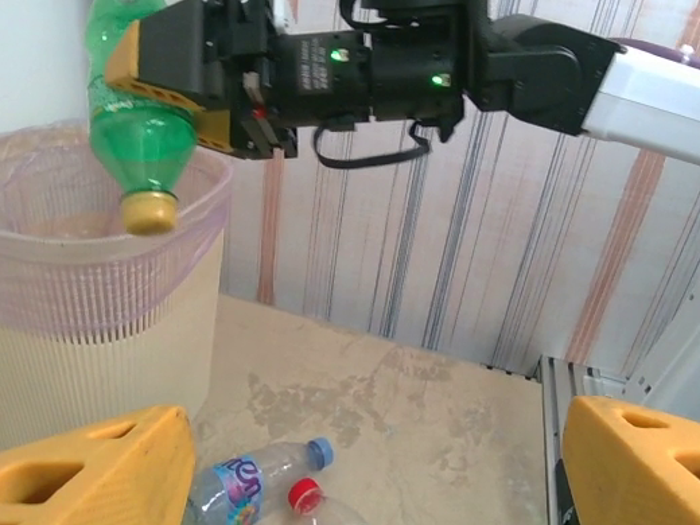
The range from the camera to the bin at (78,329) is 41.5 cm.
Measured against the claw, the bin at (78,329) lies left.
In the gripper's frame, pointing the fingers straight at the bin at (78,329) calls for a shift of 23.4 cm to the left and 18.1 cm down.
